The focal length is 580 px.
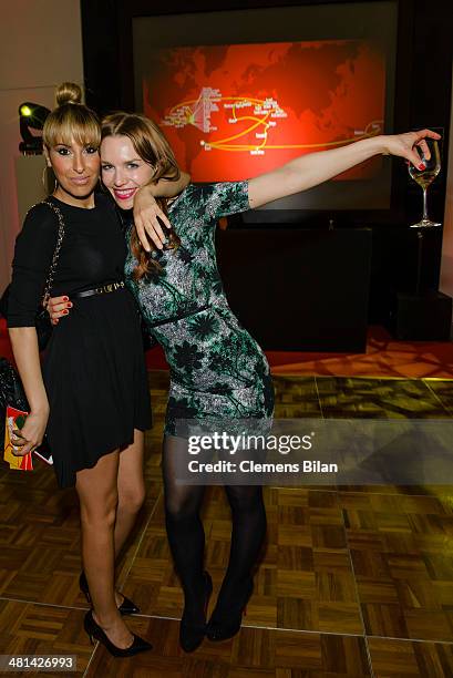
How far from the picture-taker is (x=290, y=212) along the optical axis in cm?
615

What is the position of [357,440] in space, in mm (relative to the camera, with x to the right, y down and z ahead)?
(721, 559, 3219)

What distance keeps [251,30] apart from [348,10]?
0.95 metres

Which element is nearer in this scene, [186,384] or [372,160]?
[186,384]

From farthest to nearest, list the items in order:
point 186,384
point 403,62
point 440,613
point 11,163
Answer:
point 11,163, point 403,62, point 440,613, point 186,384

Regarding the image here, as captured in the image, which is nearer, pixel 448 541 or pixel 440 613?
pixel 440 613

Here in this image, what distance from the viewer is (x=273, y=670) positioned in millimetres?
1668

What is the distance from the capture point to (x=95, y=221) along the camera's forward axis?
1501 mm

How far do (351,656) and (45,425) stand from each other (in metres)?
1.12

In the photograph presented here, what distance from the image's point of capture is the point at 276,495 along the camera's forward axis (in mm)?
2641

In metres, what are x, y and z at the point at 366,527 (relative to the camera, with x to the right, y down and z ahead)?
(0.57, 0.77, 2.38)

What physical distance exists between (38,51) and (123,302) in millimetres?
6106

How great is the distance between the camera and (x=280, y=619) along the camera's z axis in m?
1.87

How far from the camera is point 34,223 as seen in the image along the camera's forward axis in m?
1.37

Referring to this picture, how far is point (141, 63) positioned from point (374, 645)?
5.91 meters

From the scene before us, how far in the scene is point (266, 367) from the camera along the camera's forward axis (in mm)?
1654

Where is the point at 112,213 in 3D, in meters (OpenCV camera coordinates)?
(-0.31, -0.34, 1.58)

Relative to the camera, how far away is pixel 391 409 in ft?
12.1

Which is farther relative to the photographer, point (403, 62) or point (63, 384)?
point (403, 62)

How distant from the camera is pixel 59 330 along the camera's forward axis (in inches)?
57.2

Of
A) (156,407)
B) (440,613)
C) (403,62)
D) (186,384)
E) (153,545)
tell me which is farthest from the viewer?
(403,62)

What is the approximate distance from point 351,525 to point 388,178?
14.6 feet

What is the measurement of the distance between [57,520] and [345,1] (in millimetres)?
5435
